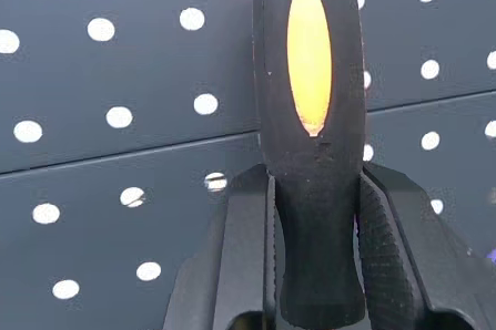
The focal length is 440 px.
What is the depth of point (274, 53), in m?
0.09
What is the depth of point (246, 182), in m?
0.09
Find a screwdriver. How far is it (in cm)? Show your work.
Location: (309, 68)
Endpoints: (267, 165), (361, 161)
Size in the image = √((361 - 267)² + (165 - 161)²) = 94 px
Actual size ≈ 2.0 cm
Distance from the camera = focal length · actual size / size in the image = 440 · 2.0 / 94 = 9.4 cm
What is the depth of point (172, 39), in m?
0.13
